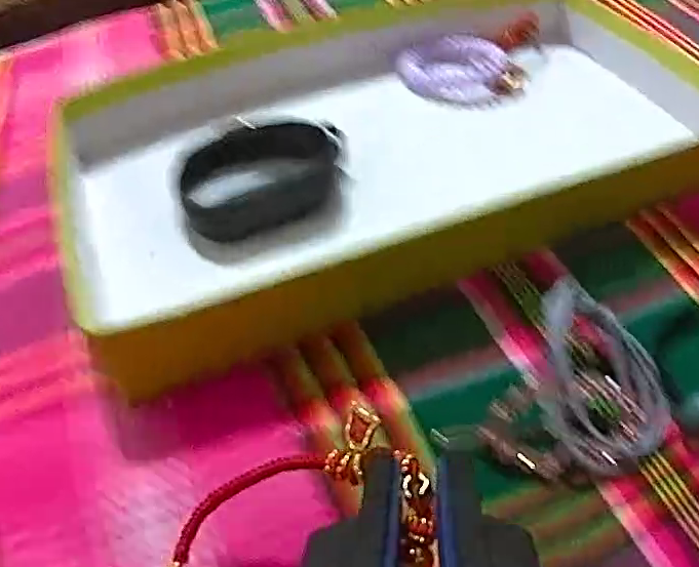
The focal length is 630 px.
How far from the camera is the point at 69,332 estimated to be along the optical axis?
20.3cm

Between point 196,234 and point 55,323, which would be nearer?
point 55,323

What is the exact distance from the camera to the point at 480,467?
0.541ft

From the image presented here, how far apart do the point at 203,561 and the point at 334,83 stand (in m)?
0.228

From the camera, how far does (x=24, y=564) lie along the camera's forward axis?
14.6 centimetres

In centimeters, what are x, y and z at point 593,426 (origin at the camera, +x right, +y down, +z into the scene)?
(6.8, 4.0, 16.4)

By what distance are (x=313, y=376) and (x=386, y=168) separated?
10.2 centimetres

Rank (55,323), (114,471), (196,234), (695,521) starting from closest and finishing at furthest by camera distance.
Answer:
(695,521)
(114,471)
(55,323)
(196,234)

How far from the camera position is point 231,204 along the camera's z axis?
0.706 ft

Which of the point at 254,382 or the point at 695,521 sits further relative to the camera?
the point at 254,382

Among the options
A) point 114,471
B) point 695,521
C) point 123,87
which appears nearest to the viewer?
point 695,521

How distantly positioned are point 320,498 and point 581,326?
9.9 centimetres

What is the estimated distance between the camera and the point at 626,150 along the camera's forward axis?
10.28 inches

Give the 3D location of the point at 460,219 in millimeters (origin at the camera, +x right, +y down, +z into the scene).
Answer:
(33, -19, 185)

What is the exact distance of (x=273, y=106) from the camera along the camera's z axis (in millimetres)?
288

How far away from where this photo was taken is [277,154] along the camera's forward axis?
0.254 metres

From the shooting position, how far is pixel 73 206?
0.219 metres

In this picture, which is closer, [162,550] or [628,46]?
[162,550]

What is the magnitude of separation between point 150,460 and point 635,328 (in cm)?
15.9

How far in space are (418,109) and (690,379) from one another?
171mm

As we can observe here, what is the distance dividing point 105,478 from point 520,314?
0.457 feet

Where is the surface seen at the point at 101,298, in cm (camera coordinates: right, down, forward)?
(-8.6, 0.5, 20.6)

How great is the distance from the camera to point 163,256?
8.78 inches
